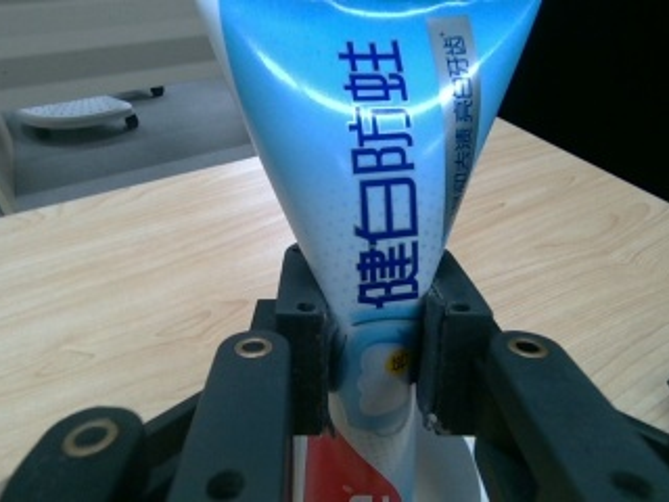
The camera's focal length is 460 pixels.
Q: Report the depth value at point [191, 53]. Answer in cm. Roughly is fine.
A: The depth is 137 cm.
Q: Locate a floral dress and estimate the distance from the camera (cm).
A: I'd need a view that shows the floral dress, and this one doesn't.
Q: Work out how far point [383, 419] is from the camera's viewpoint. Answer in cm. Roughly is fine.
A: Looks like 9 cm.
